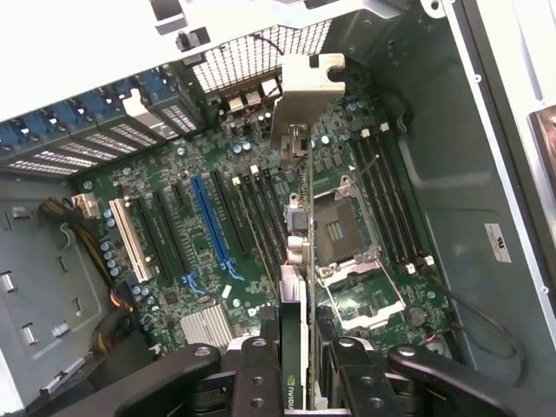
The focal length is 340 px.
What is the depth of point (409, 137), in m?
0.331
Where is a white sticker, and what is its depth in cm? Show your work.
Location: (497, 242)
Edge pixels: (490, 223), (505, 262)
Apparent size = √((505 − 490)² + (262 − 223)²) = 42 px
Actual size ≈ 3.1 cm
Distance = focal length × actual size ÷ apparent size = 340 × 3.1 ÷ 42 = 25.1 cm
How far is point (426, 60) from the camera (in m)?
0.251
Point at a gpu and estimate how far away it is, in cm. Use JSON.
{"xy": [293, 343], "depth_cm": 13.4}
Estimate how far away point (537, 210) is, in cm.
20.9
